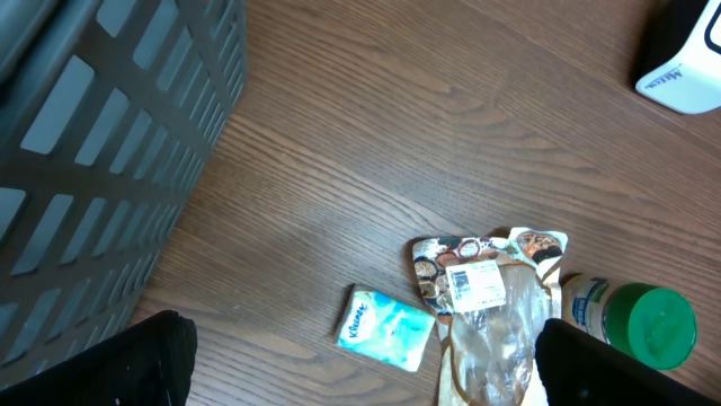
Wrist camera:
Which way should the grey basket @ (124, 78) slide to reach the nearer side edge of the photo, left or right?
left
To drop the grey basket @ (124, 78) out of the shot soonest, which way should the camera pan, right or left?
right
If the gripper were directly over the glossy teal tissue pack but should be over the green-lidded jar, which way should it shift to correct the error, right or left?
right
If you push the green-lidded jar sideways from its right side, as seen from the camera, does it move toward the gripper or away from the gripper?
toward the gripper
